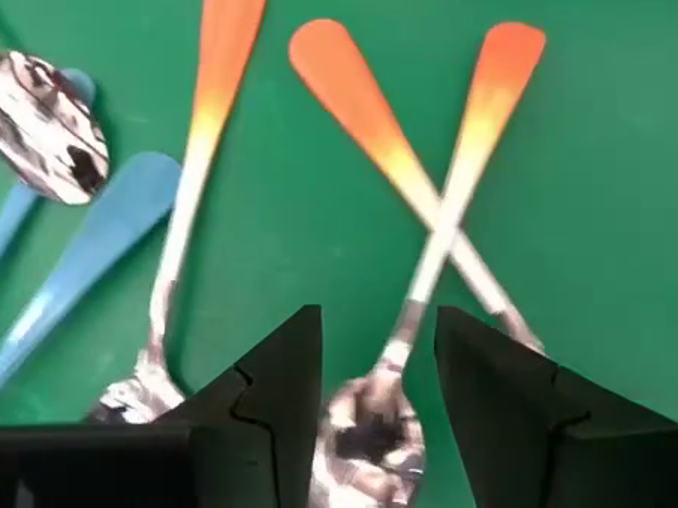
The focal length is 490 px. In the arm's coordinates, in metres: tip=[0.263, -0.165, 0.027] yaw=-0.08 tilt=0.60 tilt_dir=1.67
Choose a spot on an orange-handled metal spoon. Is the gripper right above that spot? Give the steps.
Orange-handled metal spoon: at (434, 270)
Going straight down, the gripper lands at: (383, 334)
Offset right in the image ≈ 0.015 m
Offset up in the image ≈ 0.017 m
Image right, in the arm's axes = (cos(yaw), sin(yaw)) = (cos(-0.08), sin(-0.08)) = (0.997, -0.080)
Image up, in the arm's axes = (-sin(yaw), cos(yaw)) = (0.080, 0.997)
Move = offset right × image right + offset up × image up = 0.015 × (0.997, -0.080) + 0.017 × (0.080, 0.997) = (0.016, 0.016) m
New position = tip + move = (0.263, -0.165) + (0.016, 0.016) = (0.279, -0.149) m
Length of the move = √(0.016² + 0.016²) = 0.023 m
Lined up (within 0.02 m)? 0.023 ≥ 0.02, so no
